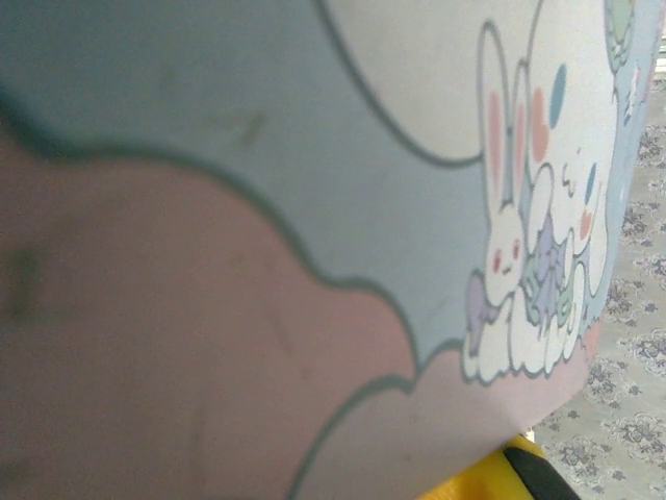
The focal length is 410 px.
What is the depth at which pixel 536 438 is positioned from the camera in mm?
594

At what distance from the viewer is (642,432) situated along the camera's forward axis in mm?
542

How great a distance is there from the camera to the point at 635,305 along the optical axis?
1.866 ft

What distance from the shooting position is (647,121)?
1.962ft

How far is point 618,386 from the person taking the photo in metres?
0.562

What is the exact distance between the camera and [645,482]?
532 millimetres

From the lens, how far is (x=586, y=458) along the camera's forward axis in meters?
0.564

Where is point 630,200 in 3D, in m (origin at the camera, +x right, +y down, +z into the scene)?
(0.428, -0.073, 0.592)

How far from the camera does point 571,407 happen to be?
582mm

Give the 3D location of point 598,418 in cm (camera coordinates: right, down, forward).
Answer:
(36.5, 23.5, 56.5)

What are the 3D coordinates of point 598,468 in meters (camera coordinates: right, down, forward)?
(0.359, 0.299, 0.556)

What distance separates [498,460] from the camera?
0.197 ft
